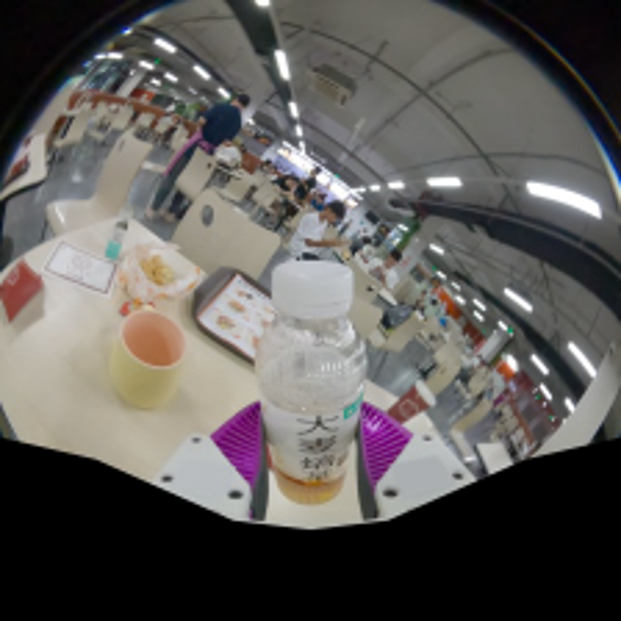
* **light green cup (x, y):** 151,347
* **closest between the small bottle seen at 117,250 and the surface at 292,347:** surface at 292,347
